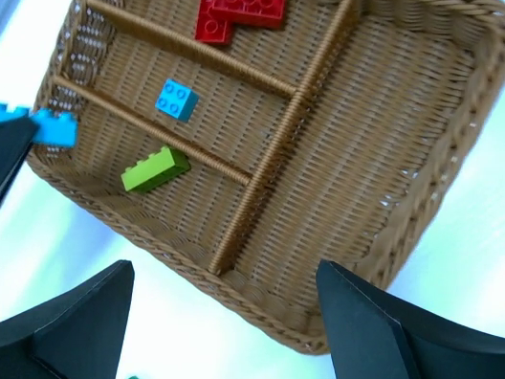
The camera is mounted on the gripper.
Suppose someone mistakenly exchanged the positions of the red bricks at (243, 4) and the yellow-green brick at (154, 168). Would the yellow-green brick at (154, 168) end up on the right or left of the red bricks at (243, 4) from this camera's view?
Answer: right
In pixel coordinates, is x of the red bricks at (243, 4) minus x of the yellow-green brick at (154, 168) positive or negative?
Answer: positive
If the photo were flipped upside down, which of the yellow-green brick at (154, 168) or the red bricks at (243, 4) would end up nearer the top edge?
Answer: the yellow-green brick
